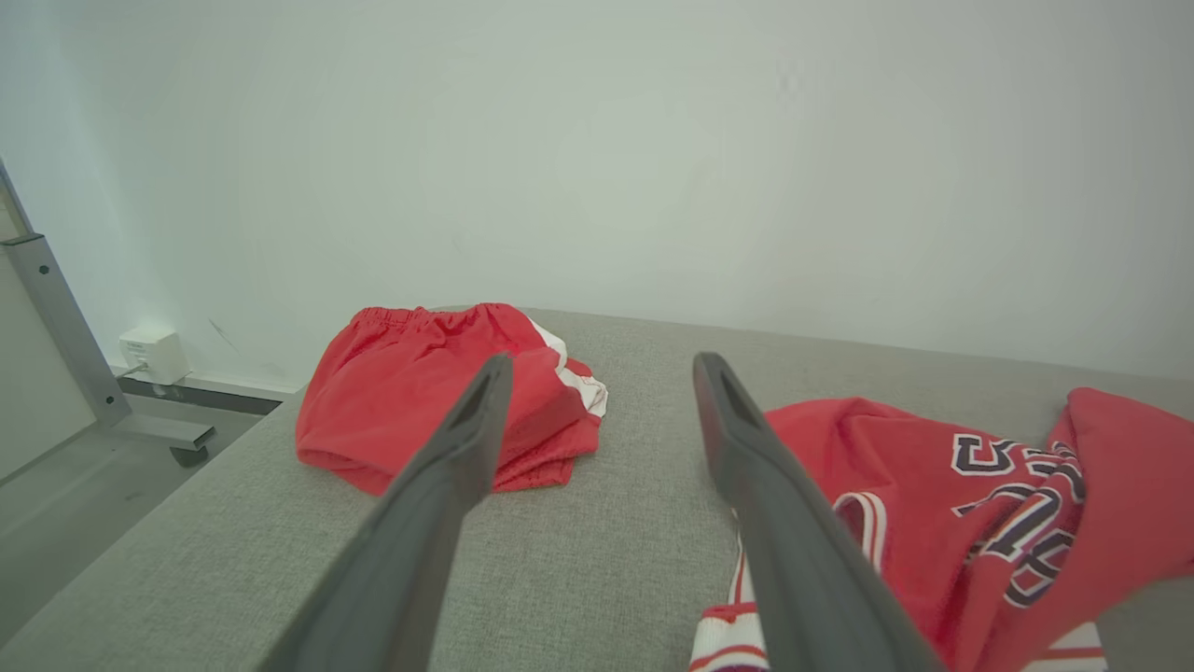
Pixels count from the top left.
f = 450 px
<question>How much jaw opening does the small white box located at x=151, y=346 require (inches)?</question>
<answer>~4.0in</answer>
